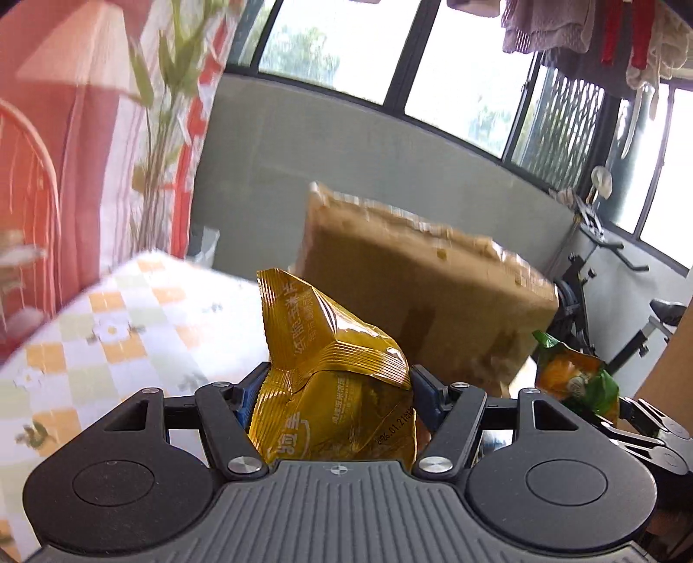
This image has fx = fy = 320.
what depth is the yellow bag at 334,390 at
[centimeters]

Maybe 11.3 centimeters.

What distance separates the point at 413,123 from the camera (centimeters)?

Maybe 147.9 centimeters.

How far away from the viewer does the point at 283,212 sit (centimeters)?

Around 150.6 centimeters.

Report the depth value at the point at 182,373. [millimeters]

Close to 341 millimeters.

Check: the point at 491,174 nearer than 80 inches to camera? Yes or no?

yes

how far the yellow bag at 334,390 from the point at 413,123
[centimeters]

I get 168.6 centimeters.

